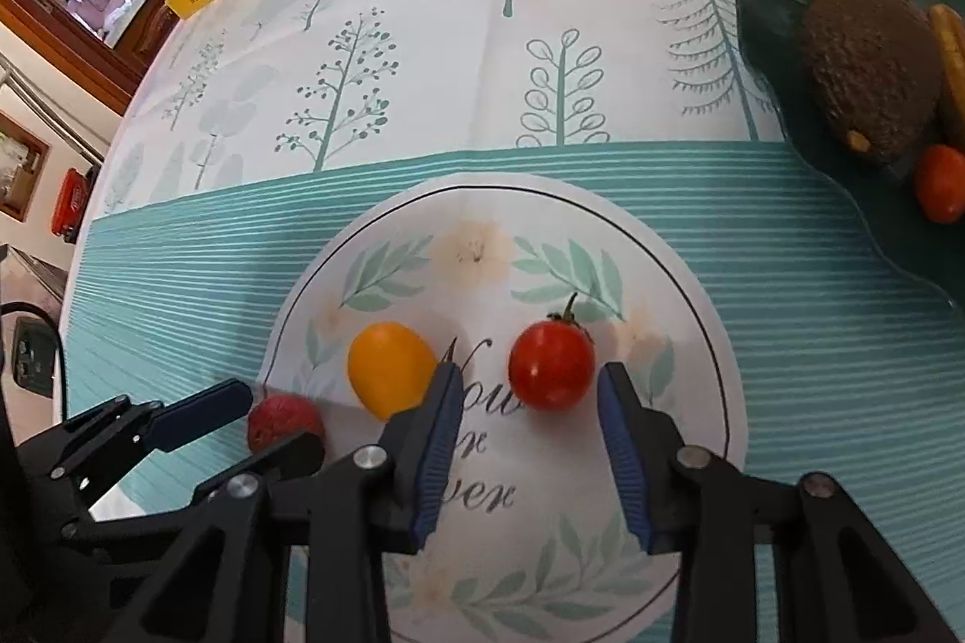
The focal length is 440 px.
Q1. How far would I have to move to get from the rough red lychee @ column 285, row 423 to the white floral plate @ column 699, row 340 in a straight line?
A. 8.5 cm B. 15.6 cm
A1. B

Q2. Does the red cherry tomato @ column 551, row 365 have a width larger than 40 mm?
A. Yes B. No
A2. B

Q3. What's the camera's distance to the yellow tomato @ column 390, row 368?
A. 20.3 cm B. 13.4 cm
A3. B

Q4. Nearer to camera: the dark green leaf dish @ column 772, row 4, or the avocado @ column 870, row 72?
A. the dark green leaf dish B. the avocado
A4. B

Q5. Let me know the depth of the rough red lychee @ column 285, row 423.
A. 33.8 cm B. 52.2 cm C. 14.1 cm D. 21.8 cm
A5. C

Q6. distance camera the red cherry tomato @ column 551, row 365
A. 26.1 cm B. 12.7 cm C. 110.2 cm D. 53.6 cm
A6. B

